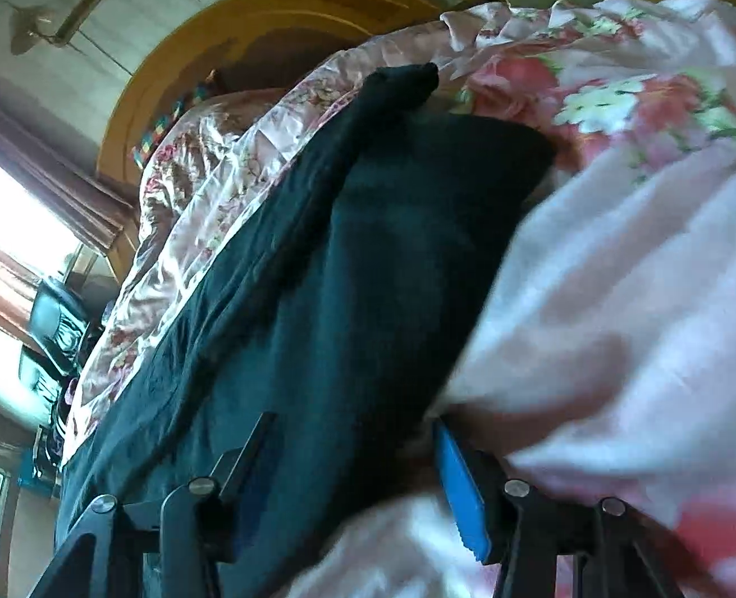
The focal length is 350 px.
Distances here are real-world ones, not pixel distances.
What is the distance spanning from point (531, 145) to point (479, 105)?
62 millimetres

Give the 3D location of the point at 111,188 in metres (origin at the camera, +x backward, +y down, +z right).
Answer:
(-1.339, -0.597, -1.292)

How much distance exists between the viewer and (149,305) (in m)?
0.55

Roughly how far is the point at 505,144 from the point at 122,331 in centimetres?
70.4

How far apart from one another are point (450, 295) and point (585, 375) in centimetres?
5.7

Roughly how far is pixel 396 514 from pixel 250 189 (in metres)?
0.49

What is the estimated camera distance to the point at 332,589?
3.85 inches

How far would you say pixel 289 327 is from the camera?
192mm

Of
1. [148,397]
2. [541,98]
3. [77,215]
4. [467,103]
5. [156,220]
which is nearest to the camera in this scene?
[541,98]

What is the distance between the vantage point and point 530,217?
0.380 ft

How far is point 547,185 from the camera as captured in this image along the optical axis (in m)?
0.12

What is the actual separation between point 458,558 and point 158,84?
5.988 feet

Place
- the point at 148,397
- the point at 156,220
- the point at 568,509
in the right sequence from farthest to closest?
the point at 156,220 → the point at 148,397 → the point at 568,509

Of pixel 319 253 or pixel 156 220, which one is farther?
pixel 156 220

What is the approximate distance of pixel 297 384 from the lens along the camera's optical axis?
16.4cm

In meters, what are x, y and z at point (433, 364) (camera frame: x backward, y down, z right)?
(-0.124, 0.024, 0.024)

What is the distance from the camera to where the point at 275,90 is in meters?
1.19

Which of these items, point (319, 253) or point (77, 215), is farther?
point (77, 215)

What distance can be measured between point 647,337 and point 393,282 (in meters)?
0.10

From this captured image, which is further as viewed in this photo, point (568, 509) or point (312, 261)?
point (312, 261)

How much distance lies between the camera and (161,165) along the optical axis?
1.09 m

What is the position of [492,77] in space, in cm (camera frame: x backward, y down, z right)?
(-17.5, -14.1, 7.9)

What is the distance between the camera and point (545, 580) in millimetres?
42
